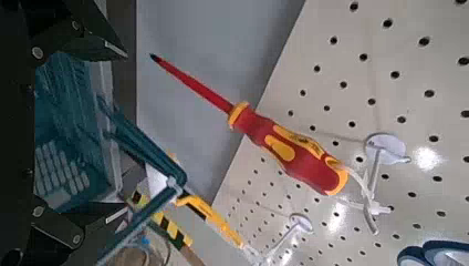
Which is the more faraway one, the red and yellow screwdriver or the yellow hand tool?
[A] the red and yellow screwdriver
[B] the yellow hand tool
[B] the yellow hand tool

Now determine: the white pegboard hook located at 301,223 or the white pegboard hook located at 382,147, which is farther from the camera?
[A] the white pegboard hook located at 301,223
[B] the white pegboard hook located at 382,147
[A] the white pegboard hook located at 301,223

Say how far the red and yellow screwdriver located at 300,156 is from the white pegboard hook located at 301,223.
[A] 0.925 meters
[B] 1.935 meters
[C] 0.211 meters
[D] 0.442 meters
[C] 0.211 meters

